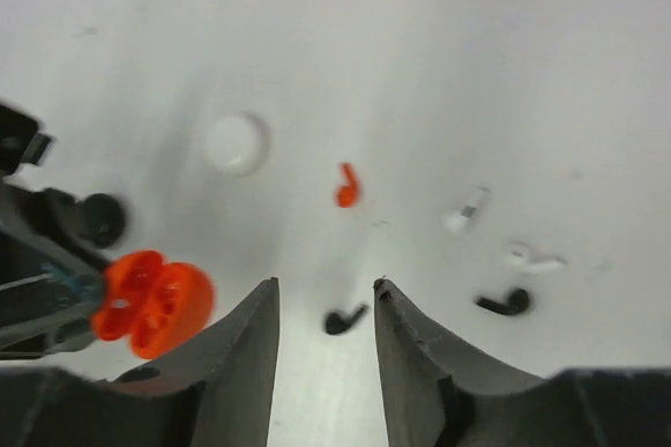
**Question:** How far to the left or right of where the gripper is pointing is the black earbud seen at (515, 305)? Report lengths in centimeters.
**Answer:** 11 centimeters to the right

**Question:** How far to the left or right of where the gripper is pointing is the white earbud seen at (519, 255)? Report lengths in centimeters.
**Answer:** 12 centimeters to the right

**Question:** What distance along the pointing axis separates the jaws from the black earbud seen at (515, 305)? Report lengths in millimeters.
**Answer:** 55 millimeters

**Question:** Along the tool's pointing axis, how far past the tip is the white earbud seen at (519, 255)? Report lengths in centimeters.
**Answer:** 8 centimeters

